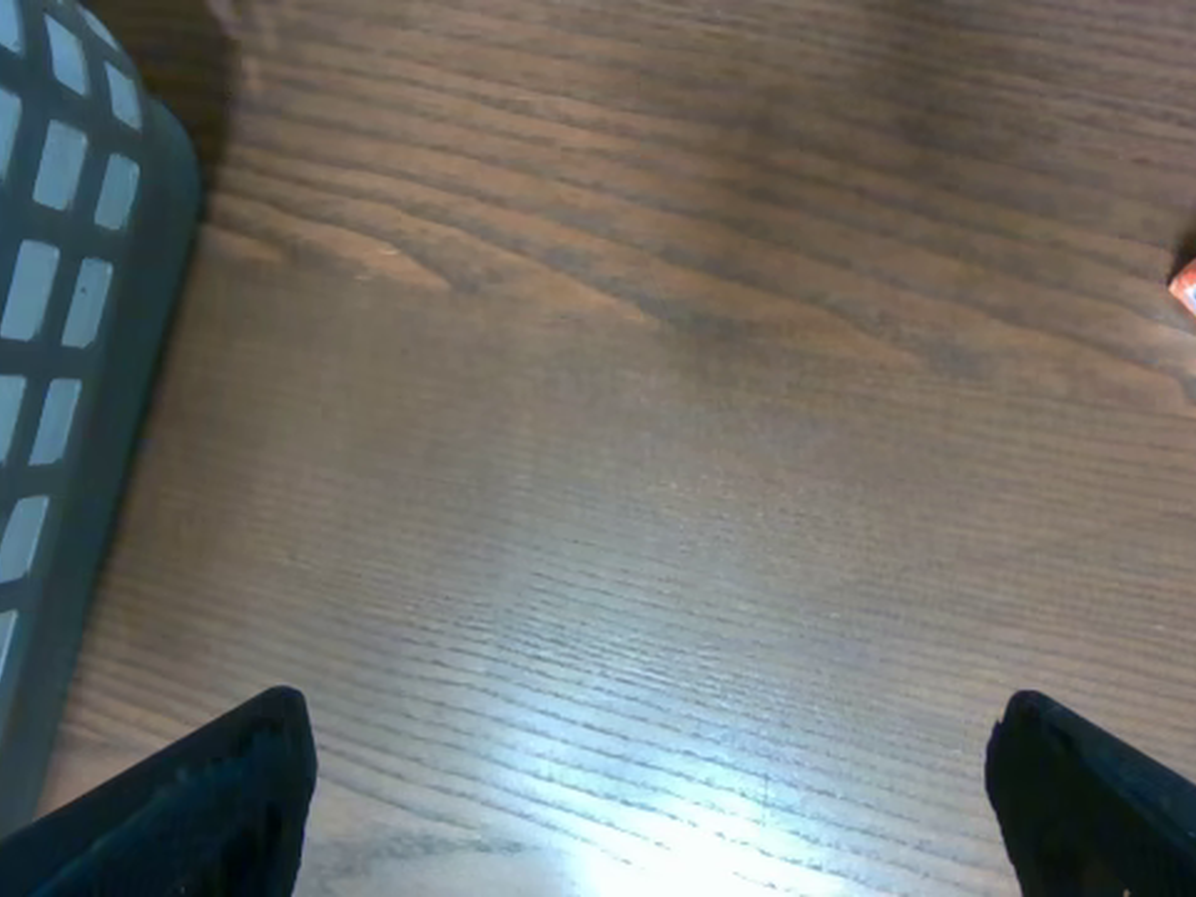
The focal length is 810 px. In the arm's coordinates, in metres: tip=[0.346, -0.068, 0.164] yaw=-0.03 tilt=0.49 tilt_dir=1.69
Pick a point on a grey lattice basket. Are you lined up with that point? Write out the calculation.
Grey lattice basket: pixel (18, 158)
Going straight down, the gripper lands at: (686, 566)
Offset right in the image: about -0.163 m
Offset up in the image: about 0.108 m
Image right, in the arm's axes = (cos(yaw), sin(yaw)) = (cos(-0.03), sin(-0.03)) = (1.000, -0.030)
Image up, in the arm's axes = (-sin(yaw), cos(yaw)) = (0.030, 1.000)
Move = offset right * image right + offset up * image up = -0.163 * (1.000, -0.030) + 0.108 * (0.030, 1.000) = (-0.160, 0.113) m
Target = tip + move = (0.346, -0.068) + (-0.160, 0.113) = (0.186, 0.045) m
Distance to move = sqrt((-0.160)^2 + 0.113^2) = 0.196 m
Lined up (within 0.02 m)? 0.196 >= 0.02, so no
